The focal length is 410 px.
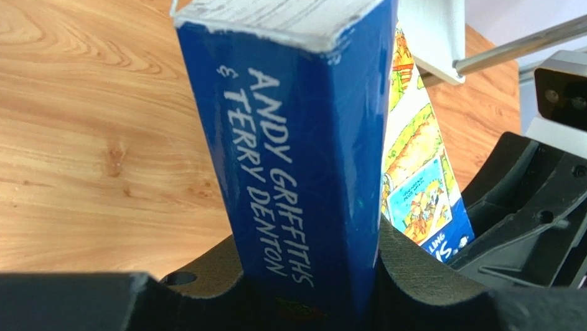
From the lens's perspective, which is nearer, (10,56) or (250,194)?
(250,194)

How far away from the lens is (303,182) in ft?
0.210

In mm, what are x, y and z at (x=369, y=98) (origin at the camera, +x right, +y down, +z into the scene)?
(12, -10, 60)

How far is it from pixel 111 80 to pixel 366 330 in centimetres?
37.3

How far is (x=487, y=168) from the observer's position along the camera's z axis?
24.8cm

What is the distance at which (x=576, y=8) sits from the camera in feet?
2.296

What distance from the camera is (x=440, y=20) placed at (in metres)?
0.616

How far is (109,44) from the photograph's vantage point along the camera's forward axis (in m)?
0.388

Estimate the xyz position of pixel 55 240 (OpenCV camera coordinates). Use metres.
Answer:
(-0.194, 0.061, 0.346)

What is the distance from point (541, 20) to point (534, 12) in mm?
31

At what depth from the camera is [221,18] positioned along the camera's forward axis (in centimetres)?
5.4

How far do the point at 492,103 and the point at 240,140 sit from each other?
860 millimetres

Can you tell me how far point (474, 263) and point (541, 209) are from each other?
0.161ft

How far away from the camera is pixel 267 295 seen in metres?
0.078

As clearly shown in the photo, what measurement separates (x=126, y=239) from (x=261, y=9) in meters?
0.364

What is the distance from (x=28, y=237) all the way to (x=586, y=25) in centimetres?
68.2

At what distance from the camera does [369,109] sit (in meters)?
0.061

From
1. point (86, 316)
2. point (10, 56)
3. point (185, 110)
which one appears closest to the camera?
point (86, 316)

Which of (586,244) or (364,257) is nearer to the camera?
(364,257)

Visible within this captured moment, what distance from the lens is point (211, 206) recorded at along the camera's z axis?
427 millimetres

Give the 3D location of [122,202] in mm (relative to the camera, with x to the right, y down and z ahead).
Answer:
(-154, 33, 379)

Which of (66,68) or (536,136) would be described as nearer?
(536,136)

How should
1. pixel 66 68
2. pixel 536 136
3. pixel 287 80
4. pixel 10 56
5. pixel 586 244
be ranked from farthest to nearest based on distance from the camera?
pixel 66 68 > pixel 10 56 > pixel 536 136 > pixel 586 244 > pixel 287 80
